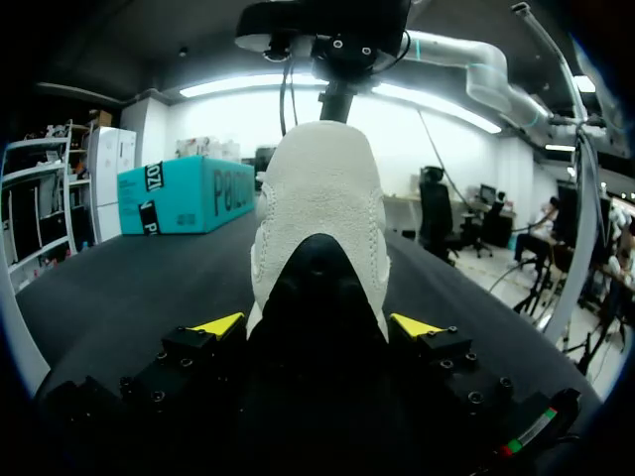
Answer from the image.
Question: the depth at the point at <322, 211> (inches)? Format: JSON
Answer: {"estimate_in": 3.0}

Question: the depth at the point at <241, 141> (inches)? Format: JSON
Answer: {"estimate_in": 112.6}

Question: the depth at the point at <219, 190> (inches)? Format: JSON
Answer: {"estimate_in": 16.9}

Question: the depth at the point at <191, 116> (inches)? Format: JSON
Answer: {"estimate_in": 104.8}

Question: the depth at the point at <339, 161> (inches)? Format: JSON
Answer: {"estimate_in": 3.1}

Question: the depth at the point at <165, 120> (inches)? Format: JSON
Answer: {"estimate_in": 100.1}

